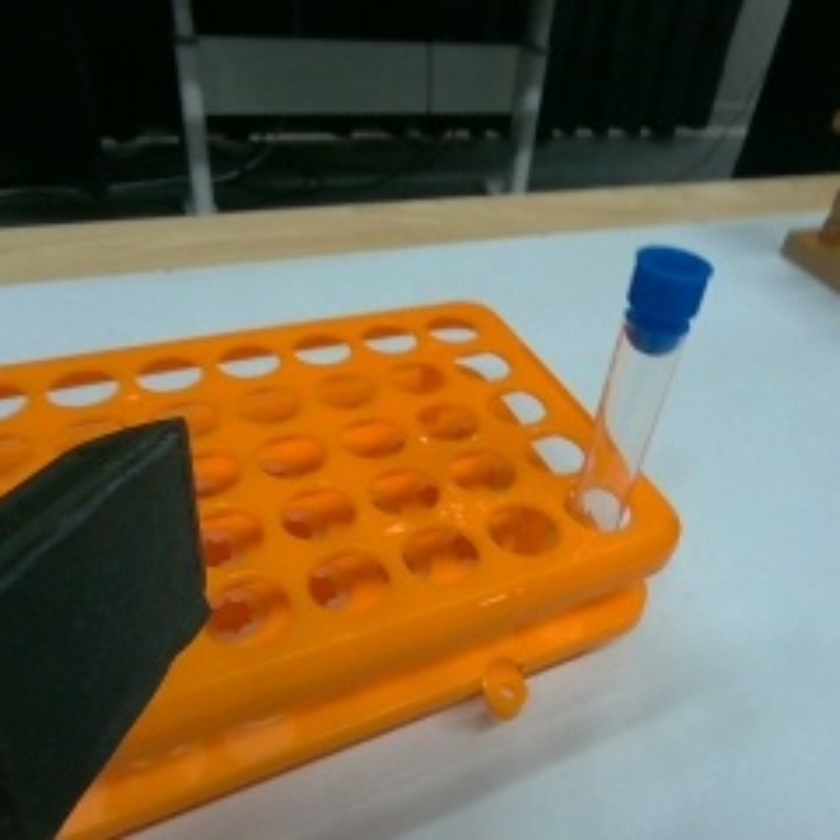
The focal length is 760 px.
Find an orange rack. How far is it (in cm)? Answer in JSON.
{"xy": [411, 575], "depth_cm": 17.3}
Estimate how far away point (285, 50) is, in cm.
155.0
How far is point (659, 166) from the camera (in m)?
2.366
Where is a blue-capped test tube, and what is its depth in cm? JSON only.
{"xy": [673, 271], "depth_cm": 15.6}
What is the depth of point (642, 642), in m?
0.226
